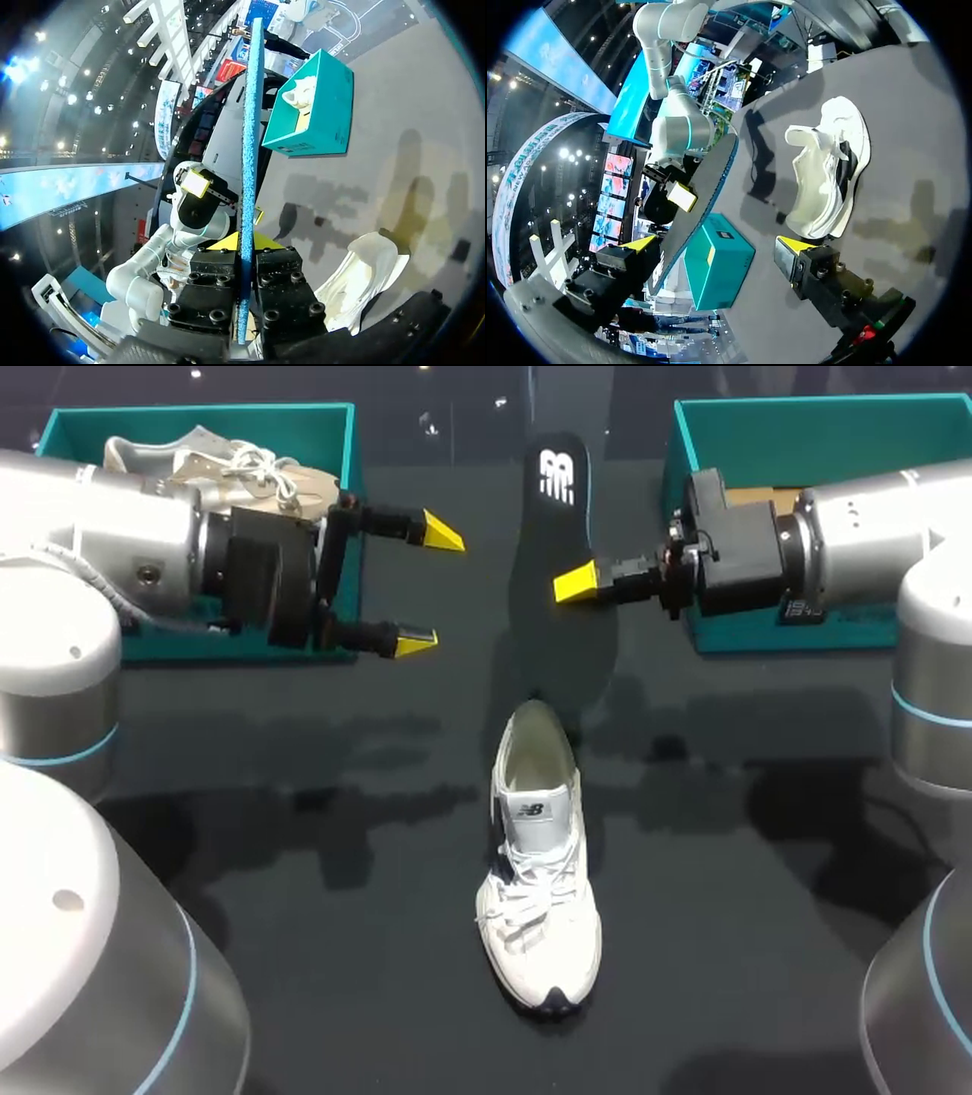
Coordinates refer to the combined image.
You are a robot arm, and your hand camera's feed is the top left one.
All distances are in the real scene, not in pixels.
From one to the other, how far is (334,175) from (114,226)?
25.684 ft

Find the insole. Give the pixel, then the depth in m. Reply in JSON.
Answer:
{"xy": [249, 137], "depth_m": 0.075}

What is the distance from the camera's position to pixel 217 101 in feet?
8.39

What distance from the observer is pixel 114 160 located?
4.43 m

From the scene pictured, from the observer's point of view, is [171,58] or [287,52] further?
[171,58]

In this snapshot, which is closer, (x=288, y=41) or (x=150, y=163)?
(x=288, y=41)

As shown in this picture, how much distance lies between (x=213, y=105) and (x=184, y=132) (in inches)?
26.81

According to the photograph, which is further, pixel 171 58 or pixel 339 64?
pixel 171 58

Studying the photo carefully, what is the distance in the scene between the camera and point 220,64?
565.1cm

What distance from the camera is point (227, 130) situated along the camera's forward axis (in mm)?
2585

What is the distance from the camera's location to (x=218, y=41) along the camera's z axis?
5480 millimetres

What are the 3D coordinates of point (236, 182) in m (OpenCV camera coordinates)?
(-0.166, 0.113, 2.689)

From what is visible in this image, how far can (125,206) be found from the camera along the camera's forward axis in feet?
17.36

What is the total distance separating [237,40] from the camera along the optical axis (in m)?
5.21

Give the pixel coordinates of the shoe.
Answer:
(364, 281)

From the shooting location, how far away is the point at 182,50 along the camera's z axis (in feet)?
16.69

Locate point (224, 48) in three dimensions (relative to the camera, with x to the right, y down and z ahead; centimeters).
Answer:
(-95.1, -562.0, 553.5)

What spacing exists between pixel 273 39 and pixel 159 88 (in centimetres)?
511.0

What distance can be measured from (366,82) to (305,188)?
1.332 feet
